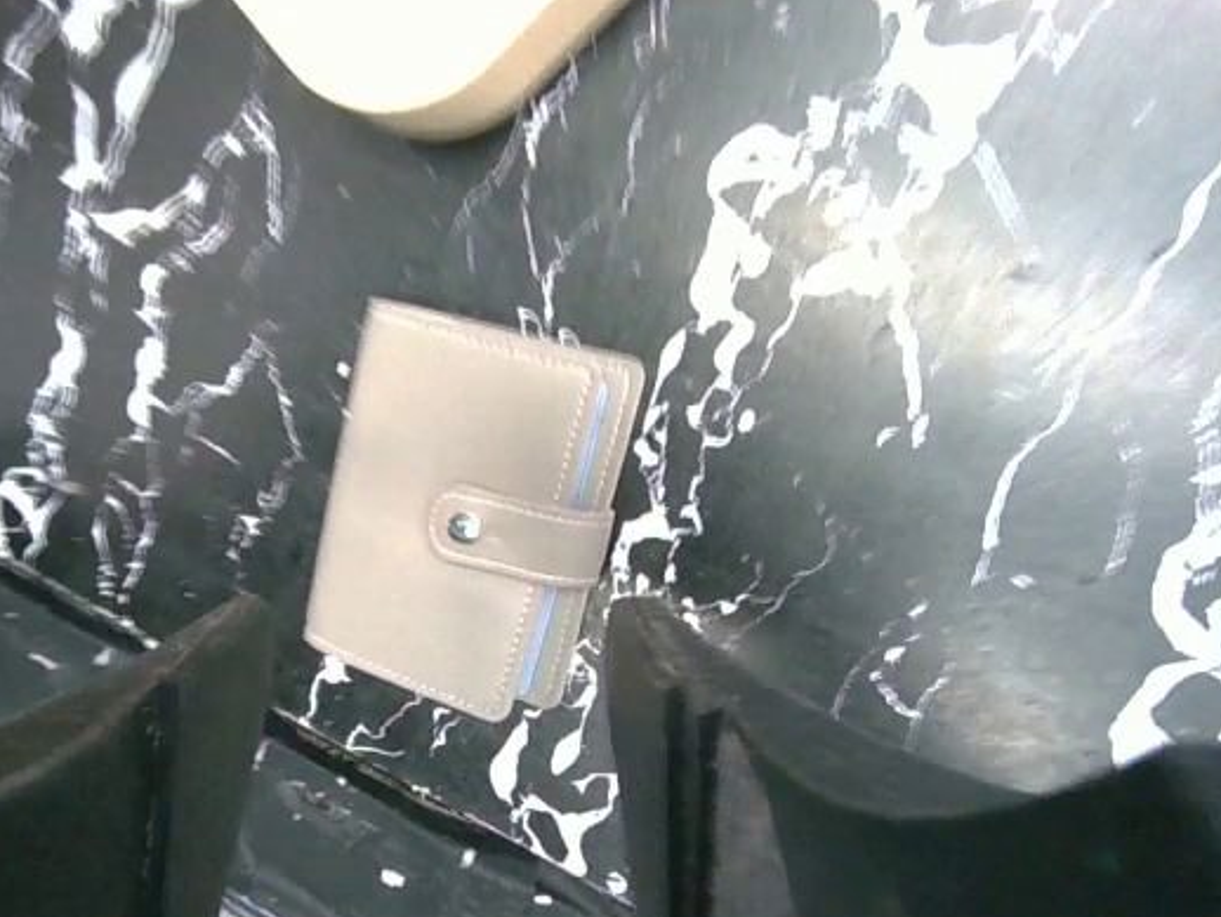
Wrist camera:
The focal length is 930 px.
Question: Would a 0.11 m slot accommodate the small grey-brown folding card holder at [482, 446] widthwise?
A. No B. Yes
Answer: B

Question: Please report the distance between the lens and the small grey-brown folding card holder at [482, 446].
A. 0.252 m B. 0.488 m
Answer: A

